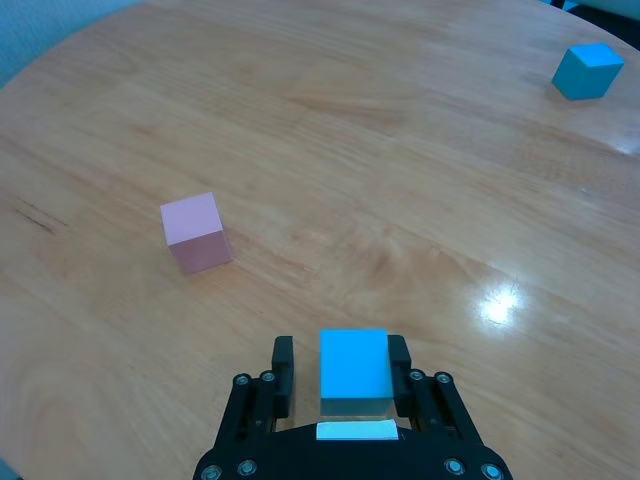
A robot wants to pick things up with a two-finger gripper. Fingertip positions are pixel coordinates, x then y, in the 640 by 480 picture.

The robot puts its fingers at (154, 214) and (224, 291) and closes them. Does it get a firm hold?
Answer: Yes

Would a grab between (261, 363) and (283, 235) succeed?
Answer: No

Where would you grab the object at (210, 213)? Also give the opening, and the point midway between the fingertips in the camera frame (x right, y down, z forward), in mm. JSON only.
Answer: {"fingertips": [[156, 256], [243, 229]], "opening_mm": 53, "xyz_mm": [-68, -1, 233]}

